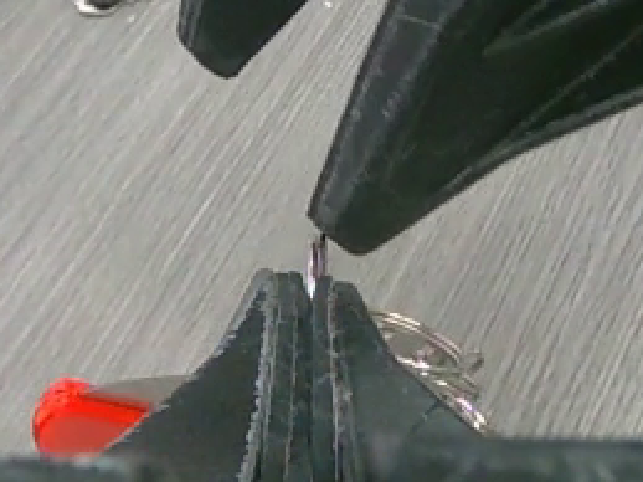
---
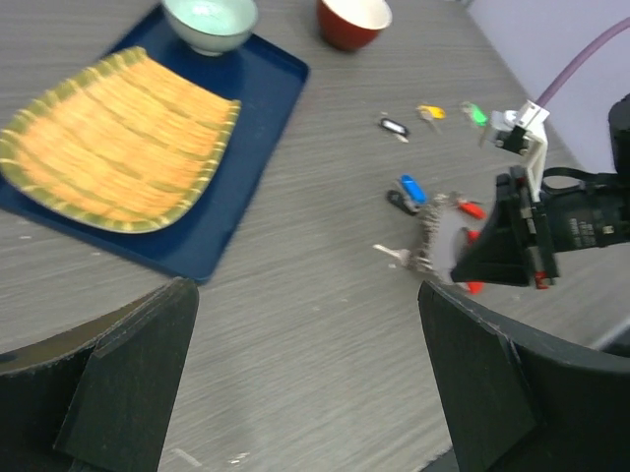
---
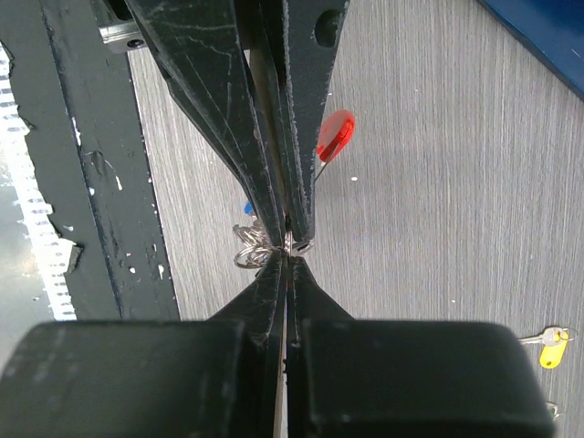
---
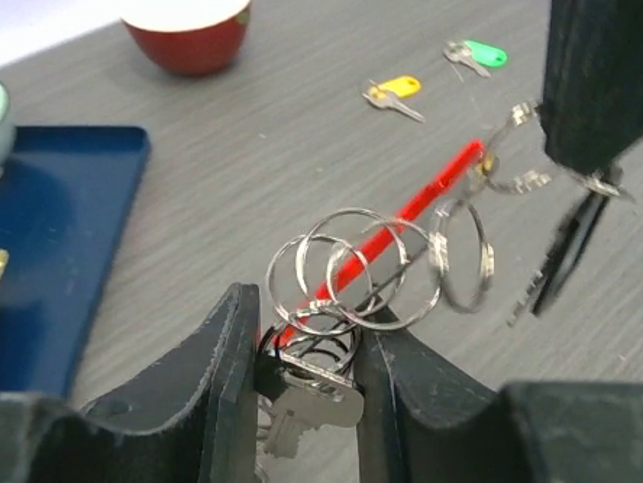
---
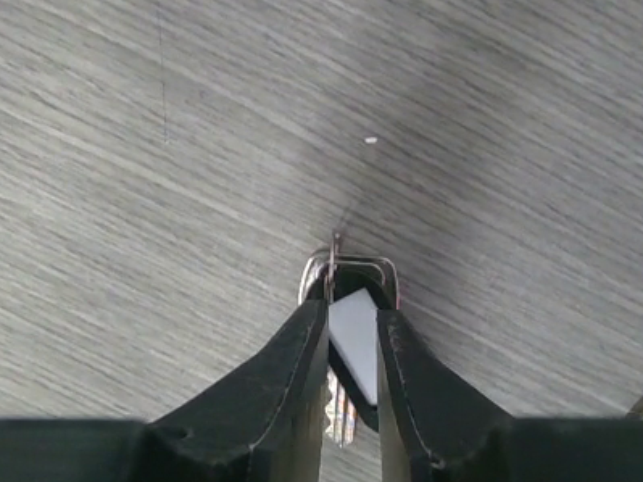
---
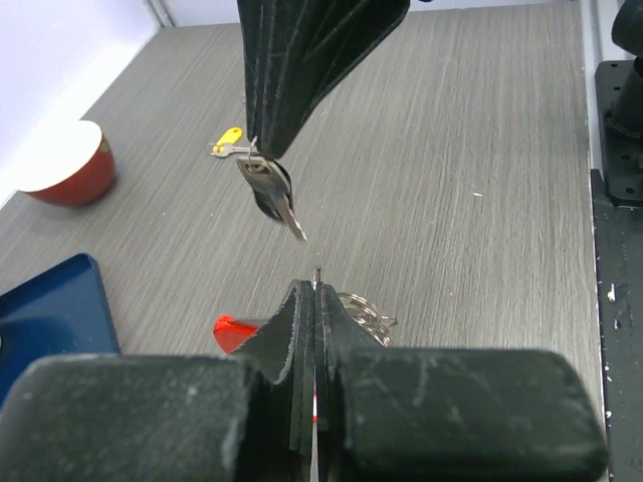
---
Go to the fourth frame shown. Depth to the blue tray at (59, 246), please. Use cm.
38.7 cm
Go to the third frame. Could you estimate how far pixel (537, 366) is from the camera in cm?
40.1 cm
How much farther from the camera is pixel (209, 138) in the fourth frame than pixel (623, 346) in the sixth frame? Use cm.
18.3 cm
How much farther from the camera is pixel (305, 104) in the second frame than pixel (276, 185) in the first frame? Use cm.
13.4 cm
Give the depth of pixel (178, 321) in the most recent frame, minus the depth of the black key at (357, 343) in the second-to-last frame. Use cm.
20.9 cm
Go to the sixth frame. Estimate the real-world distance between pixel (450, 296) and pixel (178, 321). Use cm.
24.6 cm
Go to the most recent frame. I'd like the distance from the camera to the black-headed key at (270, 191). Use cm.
16.9 cm
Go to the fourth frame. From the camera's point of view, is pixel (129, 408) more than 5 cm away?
yes
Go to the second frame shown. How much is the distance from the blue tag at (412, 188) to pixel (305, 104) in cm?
18.1 cm
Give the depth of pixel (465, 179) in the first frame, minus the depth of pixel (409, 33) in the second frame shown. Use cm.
-55.7 cm
